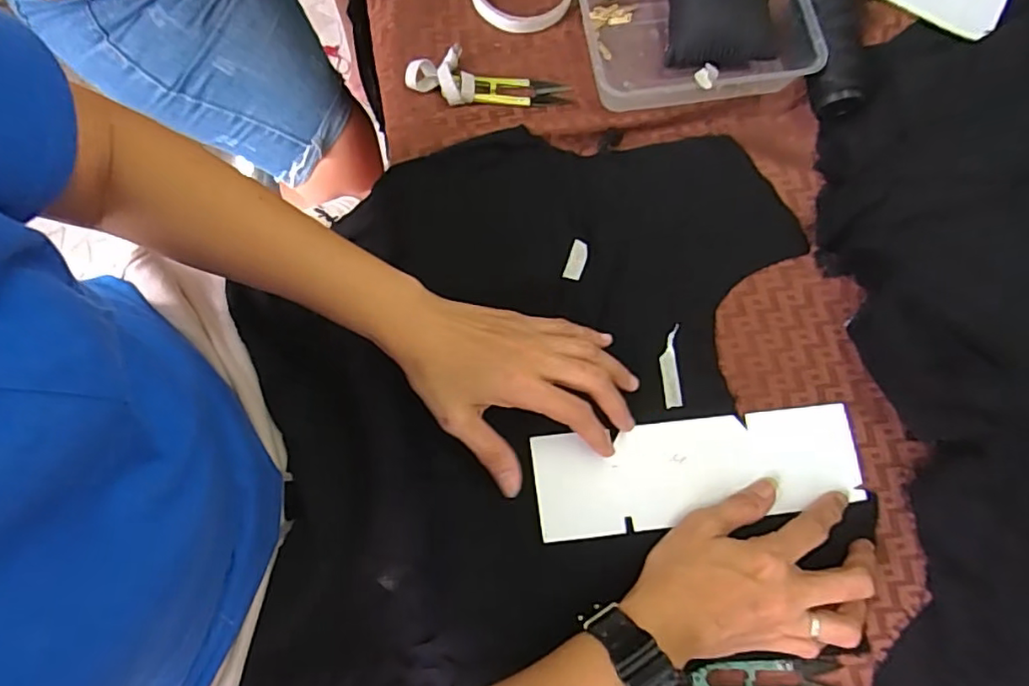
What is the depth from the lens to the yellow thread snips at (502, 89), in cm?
45.5
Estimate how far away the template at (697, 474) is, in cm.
41.1
